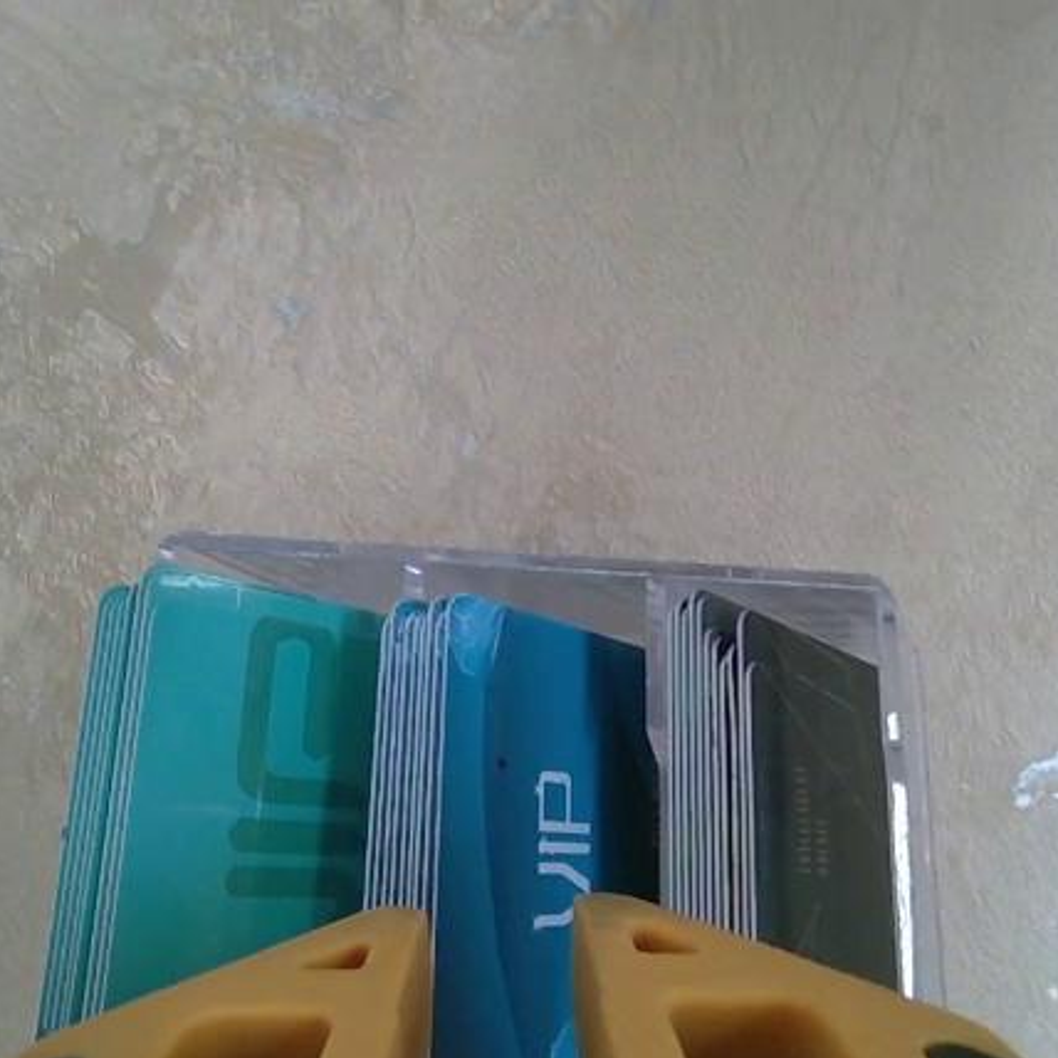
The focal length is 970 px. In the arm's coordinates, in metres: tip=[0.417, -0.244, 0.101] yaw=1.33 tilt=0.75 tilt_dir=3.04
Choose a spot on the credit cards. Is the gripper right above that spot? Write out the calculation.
Credit cards: at (532, 742)
Where the gripper would land: (520, 923)
Error right in the image ~ 0.001 m
Error up in the image ~ 0.023 m
Image right, in the arm's axes = (cos(yaw), sin(yaw)) = (cos(1.33), sin(1.33)) = (0.238, 0.971)
Image up, in the arm's axes = (-sin(yaw), cos(yaw)) = (-0.971, 0.238)
Move = error right * image right + error up * image up = 0.001 * (0.238, 0.971) + 0.023 * (-0.971, 0.238) = (-0.022, 0.006) m
Goal = tip + move = (0.417, -0.244) + (-0.022, 0.006) = (0.395, -0.238) m
Distance to move = sqrt((-0.022)**2 + 0.006**2) = 0.023 m
Lined up (within 0.02 m)? 0.023 >= 0.02, so no
